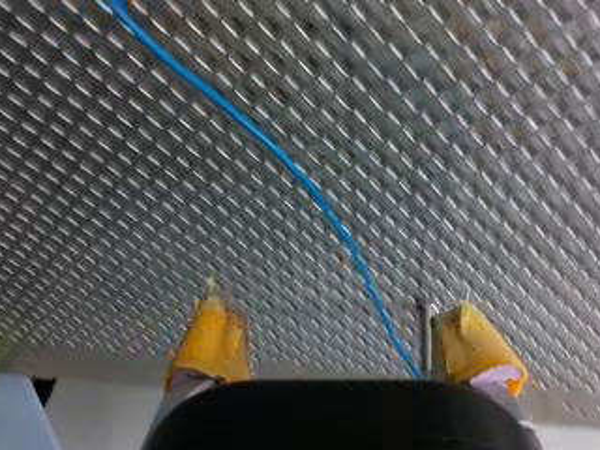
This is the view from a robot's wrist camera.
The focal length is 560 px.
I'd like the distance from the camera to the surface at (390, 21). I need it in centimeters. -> approx. 30.0 cm
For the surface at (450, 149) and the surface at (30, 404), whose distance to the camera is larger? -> the surface at (30, 404)
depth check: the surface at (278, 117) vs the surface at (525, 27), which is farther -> the surface at (278, 117)
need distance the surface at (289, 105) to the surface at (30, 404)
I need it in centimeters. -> approx. 53.7 cm
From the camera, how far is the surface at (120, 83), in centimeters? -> approx. 35.3 cm
